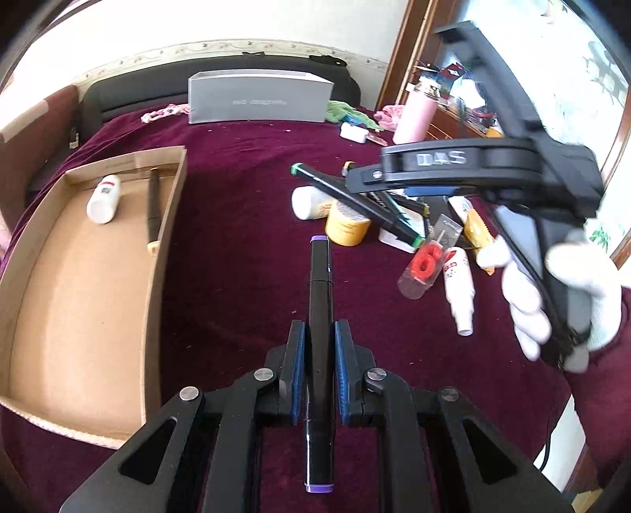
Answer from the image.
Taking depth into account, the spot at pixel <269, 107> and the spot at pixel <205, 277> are fifteen inches apart.
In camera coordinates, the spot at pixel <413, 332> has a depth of seven inches.
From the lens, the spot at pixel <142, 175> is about nine inches away.
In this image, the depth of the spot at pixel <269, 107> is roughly fifteen inches.
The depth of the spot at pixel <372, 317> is seven inches.
